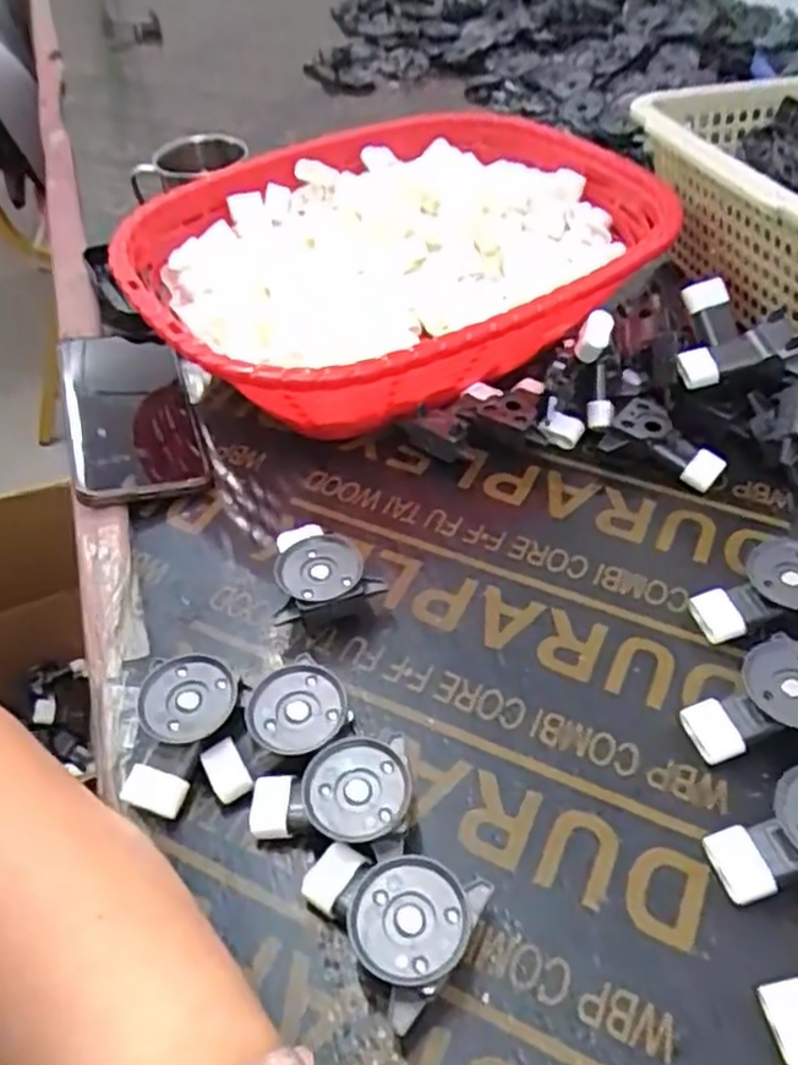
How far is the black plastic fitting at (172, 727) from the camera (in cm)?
35.6
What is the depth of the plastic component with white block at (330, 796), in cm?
33.1
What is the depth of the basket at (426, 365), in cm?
56.2
